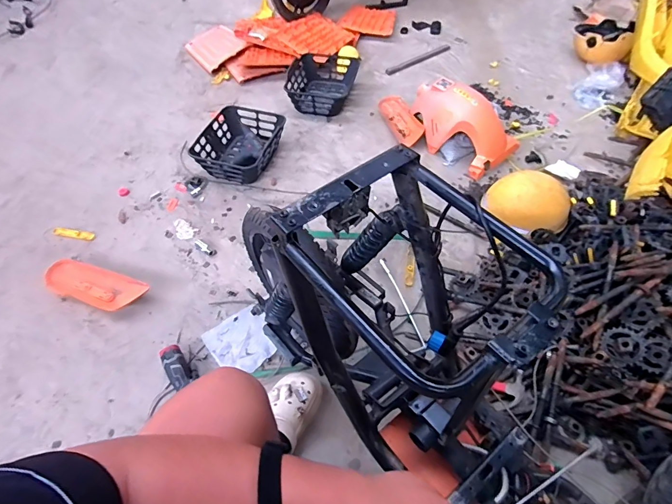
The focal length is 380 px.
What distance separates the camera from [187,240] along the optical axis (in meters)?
1.269

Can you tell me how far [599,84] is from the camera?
190.1 centimetres

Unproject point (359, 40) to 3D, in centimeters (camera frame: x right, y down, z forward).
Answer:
(12.6, -120.3, 224.4)

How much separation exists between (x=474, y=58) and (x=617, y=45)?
644 mm

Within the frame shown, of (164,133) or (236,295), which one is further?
(164,133)

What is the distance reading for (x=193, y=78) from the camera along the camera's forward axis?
2006mm

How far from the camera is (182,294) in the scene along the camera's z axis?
3.733ft

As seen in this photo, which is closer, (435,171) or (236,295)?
(236,295)

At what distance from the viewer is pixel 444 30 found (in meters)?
2.326

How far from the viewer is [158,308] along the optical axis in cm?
110.4

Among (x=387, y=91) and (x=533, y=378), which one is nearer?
(x=533, y=378)

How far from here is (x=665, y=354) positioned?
35.75 inches

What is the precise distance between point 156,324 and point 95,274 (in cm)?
27.5

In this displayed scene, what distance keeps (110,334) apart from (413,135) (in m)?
1.348

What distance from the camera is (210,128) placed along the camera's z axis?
152.1 cm

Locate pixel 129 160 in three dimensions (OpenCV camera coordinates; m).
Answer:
(-0.857, -0.375, 1.538)

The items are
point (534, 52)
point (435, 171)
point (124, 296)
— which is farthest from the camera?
point (534, 52)

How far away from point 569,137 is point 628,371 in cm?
113.0

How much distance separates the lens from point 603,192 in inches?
52.70

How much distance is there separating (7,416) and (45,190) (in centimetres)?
90.5

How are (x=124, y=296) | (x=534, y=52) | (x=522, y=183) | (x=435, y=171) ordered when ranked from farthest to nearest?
(x=534, y=52), (x=435, y=171), (x=522, y=183), (x=124, y=296)

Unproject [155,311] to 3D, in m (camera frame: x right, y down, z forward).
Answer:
(-0.543, 0.180, 1.095)

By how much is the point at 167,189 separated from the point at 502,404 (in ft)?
4.312
